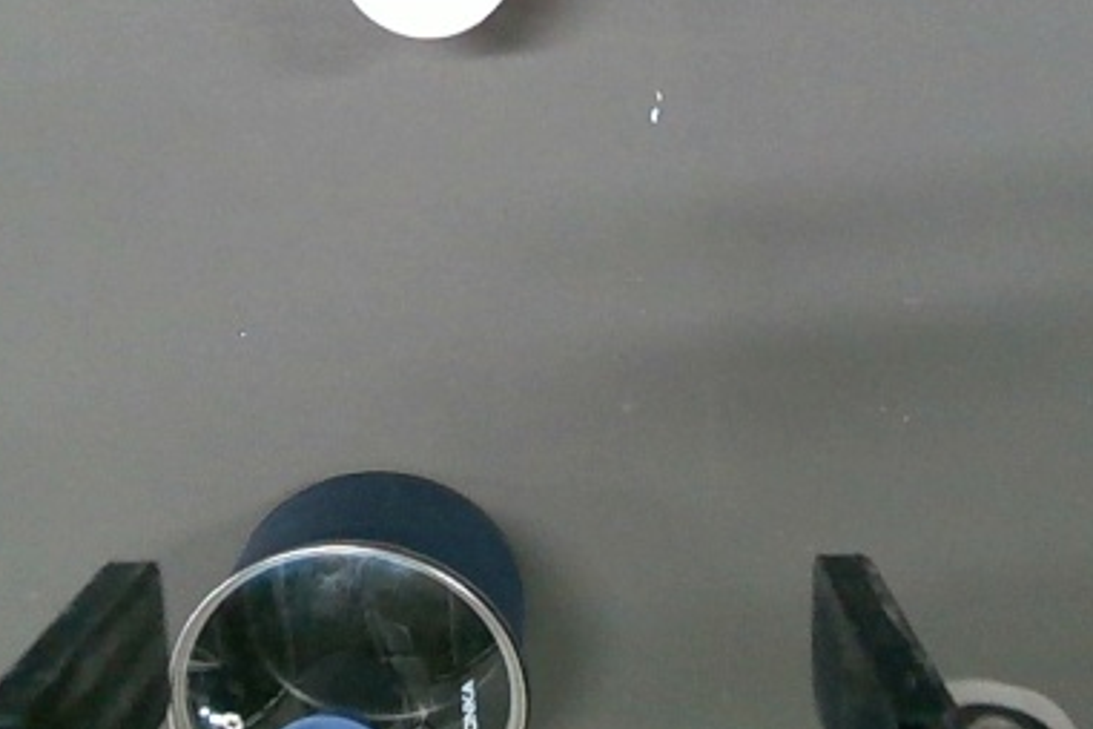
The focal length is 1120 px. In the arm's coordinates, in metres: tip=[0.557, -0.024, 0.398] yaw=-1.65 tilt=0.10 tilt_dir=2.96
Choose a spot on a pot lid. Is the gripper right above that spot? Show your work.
Pot lid: pixel (489, 673)
Where the gripper would land: (551, 180)
Offset right in the picture ≈ -0.033 m
Offset up in the picture ≈ -0.231 m
Picture right, in the arm's axes = (cos(yaw), sin(yaw)) = (cos(-1.65), sin(-1.65)) = (-0.079, -0.997)
Picture up, in the arm's axes = (-sin(yaw), cos(yaw)) = (0.997, -0.079)
Move = offset right × picture right + offset up × picture up = -0.033 × (-0.079, -0.997) + (-0.231) × (0.997, -0.079) = (-0.228, 0.051) m
Target = tip + move = (0.557, -0.024) + (-0.228, 0.051) = (0.329, 0.027) m
Length of the move = √((-0.228)² + 0.051²) = 0.234 m
Lined up (within 0.02 m)? 0.234 ≥ 0.02, so no
